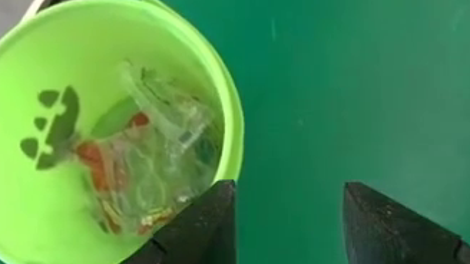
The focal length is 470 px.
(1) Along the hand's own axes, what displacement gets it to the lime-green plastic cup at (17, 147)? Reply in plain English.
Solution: The TCP reaches the lime-green plastic cup at (17, 147) after a tool-frame translation of 152 mm left, 56 mm down and 163 mm forward.
